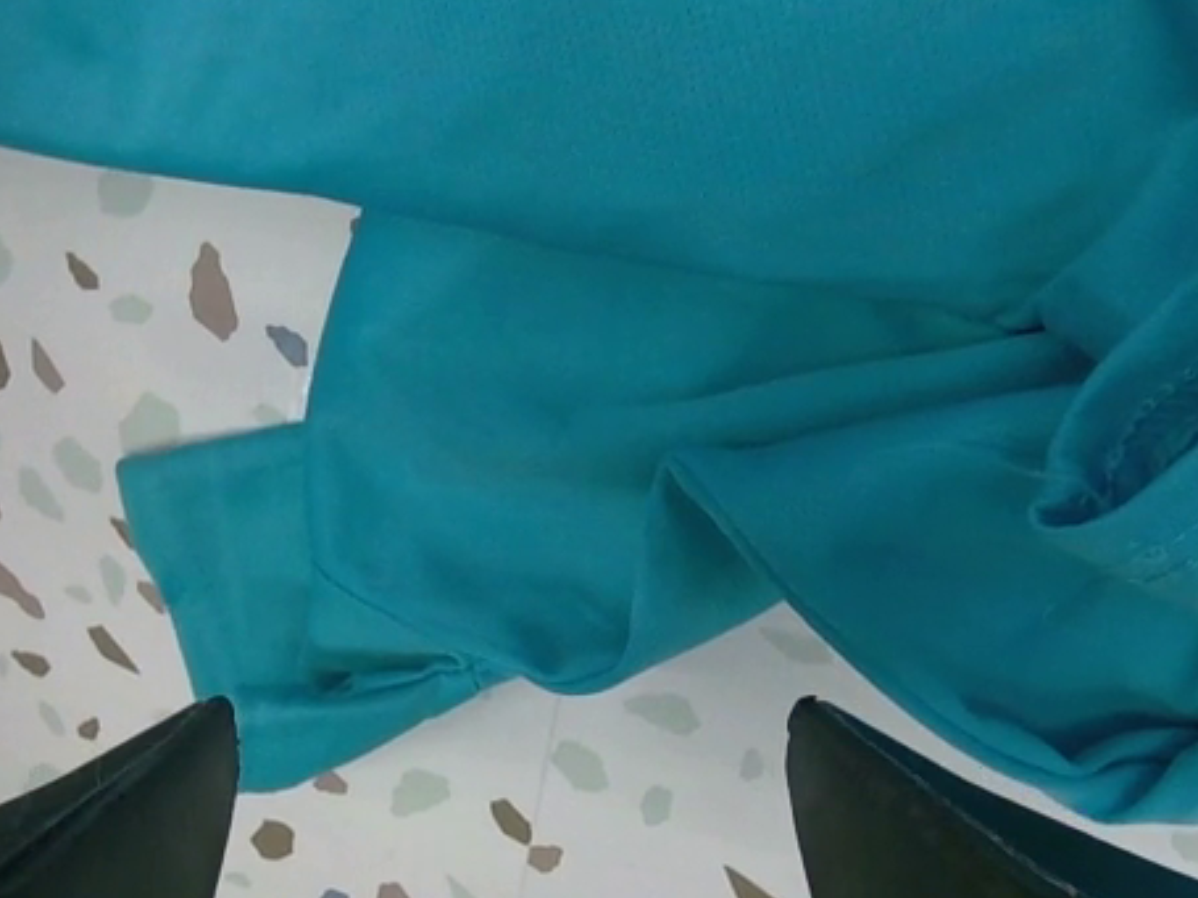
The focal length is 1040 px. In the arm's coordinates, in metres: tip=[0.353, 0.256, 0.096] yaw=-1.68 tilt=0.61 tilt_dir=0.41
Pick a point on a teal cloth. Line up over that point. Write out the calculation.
Teal cloth: pixel (870, 285)
Spot straight below the gripper: (625, 570)
Gap right in the picture ≈ 0.042 m
Gap up in the picture ≈ 0.057 m
Picture right, in the arm's axes = (cos(yaw), sin(yaw)) = (cos(-1.68), sin(-1.68)) = (-0.109, -0.994)
Picture up, in the arm's axes = (-sin(yaw), cos(yaw)) = (0.994, -0.109)
Move = gap right × picture right + gap up × picture up = 0.042 × (-0.109, -0.994) + 0.057 × (0.994, -0.109) = (0.052, -0.048) m
Target = tip + move = (0.353, 0.256) + (0.052, -0.048) = (0.405, 0.208) m
Length of the move = √(0.052² + (-0.048)²) = 0.071 m
Lined up before moving (within 0.02 m)? 0.071 ≥ 0.02, so no
